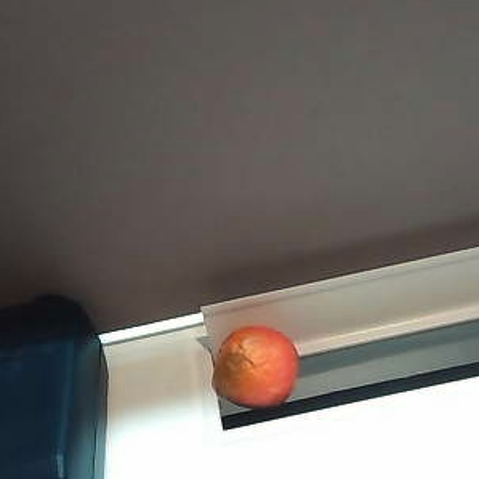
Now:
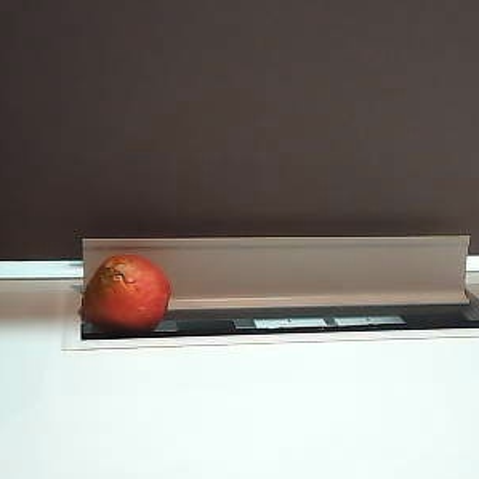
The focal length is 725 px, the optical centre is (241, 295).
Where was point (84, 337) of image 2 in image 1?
[224, 422]
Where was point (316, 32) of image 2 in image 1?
[416, 48]
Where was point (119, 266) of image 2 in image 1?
[244, 348]
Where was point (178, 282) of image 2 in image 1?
[305, 331]
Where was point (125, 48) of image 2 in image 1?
[206, 119]
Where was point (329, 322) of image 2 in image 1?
[467, 357]
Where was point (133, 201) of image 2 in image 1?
[242, 253]
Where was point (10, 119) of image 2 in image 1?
[105, 211]
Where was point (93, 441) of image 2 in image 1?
out of view
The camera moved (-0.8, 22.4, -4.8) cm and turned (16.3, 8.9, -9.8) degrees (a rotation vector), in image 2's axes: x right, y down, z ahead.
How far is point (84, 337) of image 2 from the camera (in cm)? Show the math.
Same point in image 1: (224, 422)
Lens distortion: small
With the camera's turn undone = (224, 422) rotated by (-16.3, -8.9, 9.8) degrees = (59, 641)
Disparity in y = 641 - 337 = 304 px
Pixels from centre = 641 - 295 = 346 px
Depth = (focal length * move down - pixels from centre * move ahead) / disparity = (725 * 22.4 - 346 * (-4.8)) / 304 = (16240 - (-1660.8)) / 304 = 17900.8 / 304 = 58.9 cm
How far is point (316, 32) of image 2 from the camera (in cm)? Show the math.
Same point in image 1: (416, 48)
Lens distortion: small
With the camera's turn undone = (416, 48) rotated by (-16.3, -8.9, 9.8) degrees = (314, 287)
Disparity in y = 287 - 32 = 255 px
Pixels from centre = 287 - 295 = -8 px
Depth = (focal length * move down - pixels from centre * move ahead) / disparity = (725 * 22.4 - (-8) * (-4.8)) / 255 = (16240 - 38.4) / 255 = 16201.6 / 255 = 63.5 cm
